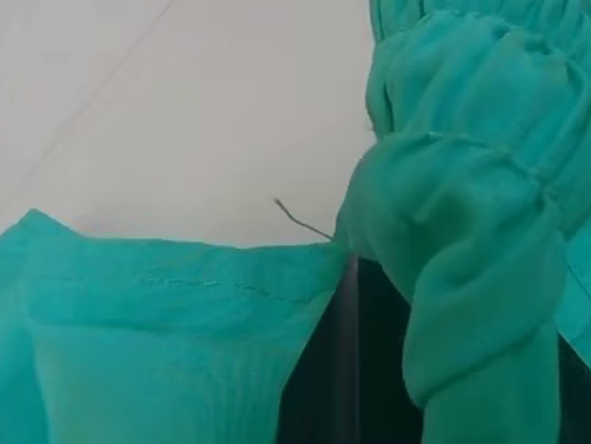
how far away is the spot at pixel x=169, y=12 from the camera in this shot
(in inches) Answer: 14.1 inches.
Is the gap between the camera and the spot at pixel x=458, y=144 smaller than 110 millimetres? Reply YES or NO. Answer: YES.
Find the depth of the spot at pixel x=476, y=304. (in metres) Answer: 0.057 metres.
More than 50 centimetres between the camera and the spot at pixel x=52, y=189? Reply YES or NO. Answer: NO.
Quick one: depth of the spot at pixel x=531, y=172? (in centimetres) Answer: 6.0 centimetres.
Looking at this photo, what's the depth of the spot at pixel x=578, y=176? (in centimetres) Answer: 6.2 centimetres.
